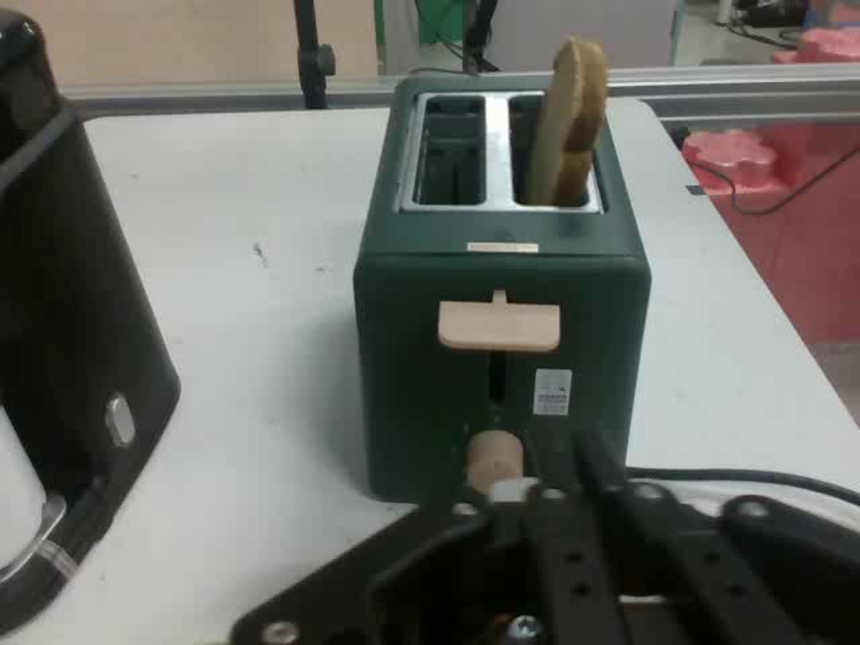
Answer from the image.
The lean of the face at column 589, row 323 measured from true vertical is 2 degrees.
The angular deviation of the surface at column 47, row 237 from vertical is 1 degree.
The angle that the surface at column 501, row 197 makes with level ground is 2 degrees.
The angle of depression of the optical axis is 37 degrees.
